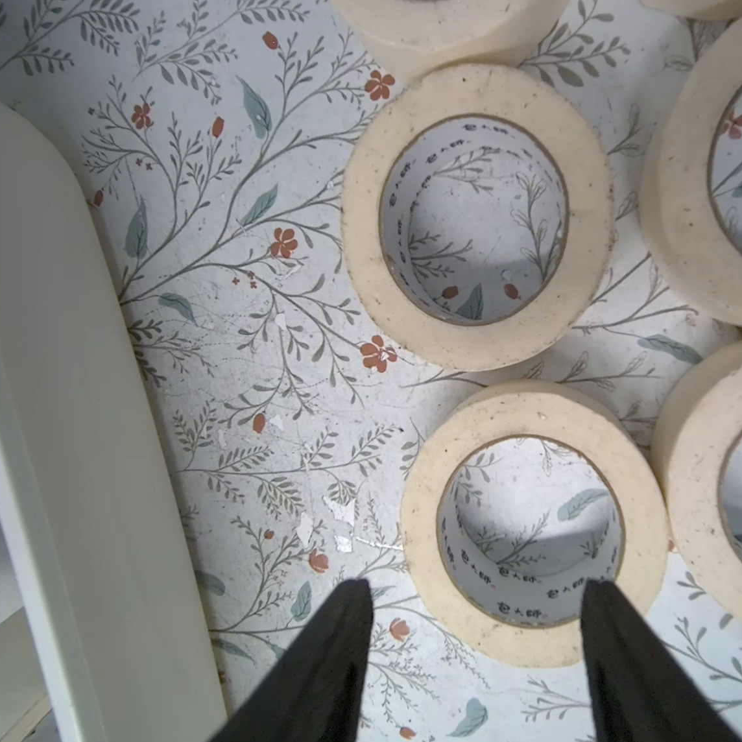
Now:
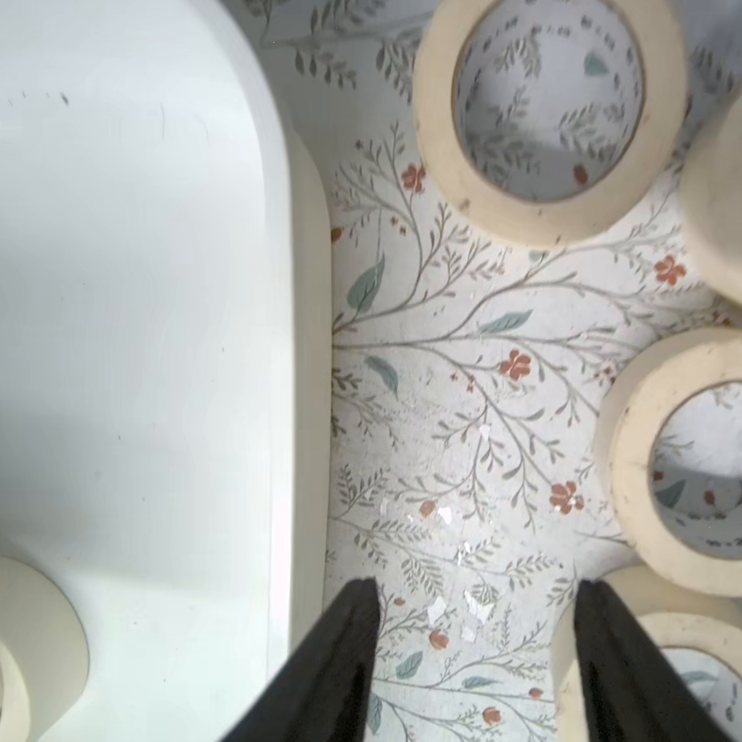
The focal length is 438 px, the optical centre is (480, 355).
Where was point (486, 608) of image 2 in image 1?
[350, 507]
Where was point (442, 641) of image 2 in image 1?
[322, 562]
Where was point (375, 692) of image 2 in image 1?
[281, 645]
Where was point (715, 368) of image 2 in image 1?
[405, 127]
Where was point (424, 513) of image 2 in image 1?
[258, 429]
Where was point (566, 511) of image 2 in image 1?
[384, 369]
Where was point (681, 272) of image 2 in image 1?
[392, 81]
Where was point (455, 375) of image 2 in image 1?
[236, 278]
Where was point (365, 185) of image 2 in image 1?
[108, 143]
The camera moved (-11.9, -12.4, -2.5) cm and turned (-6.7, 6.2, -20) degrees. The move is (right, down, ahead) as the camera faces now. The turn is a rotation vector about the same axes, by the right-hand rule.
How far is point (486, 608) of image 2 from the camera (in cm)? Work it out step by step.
In image 1: (350, 507)
Lens distortion: small, but non-square pixels can throw off triangulation
Depth ≈ 26.1 cm
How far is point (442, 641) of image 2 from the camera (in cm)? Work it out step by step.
In image 1: (322, 562)
Lens distortion: small, but non-square pixels can throw off triangulation
Depth ≈ 26.7 cm
